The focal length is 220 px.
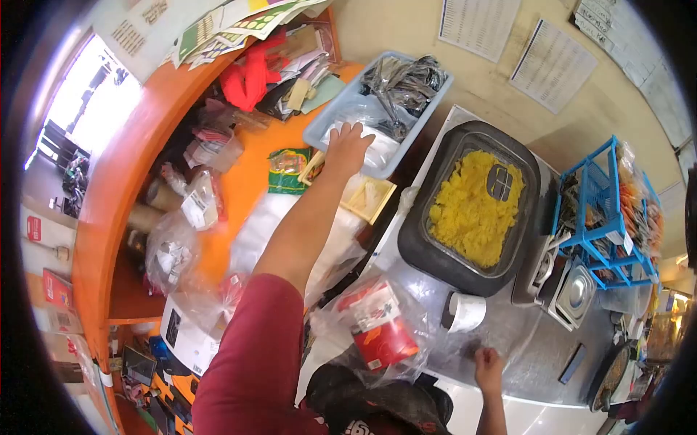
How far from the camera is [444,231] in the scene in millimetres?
530

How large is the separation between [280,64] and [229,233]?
1.902 ft

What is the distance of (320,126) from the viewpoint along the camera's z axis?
1.999 ft

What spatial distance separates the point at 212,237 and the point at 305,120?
51.9 centimetres

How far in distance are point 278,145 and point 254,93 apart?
0.829ft

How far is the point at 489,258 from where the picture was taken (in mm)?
508

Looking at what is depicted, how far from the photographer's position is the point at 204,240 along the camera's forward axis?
59.9 centimetres

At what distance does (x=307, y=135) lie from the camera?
60.2 cm

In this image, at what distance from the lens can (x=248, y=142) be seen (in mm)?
702

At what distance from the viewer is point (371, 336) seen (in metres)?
0.404

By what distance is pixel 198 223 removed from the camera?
572 millimetres

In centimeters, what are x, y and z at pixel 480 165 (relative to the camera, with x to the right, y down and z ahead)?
(33.5, -15.3, 57.8)

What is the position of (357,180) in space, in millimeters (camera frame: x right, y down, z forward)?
(-20, -96, 578)

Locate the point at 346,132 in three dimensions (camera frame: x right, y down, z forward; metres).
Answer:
(-0.041, -0.191, 0.473)

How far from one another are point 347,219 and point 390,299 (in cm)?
24.7

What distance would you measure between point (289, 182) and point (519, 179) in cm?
68.0

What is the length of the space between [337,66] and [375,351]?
1010 millimetres

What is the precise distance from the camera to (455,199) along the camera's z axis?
55.0 centimetres
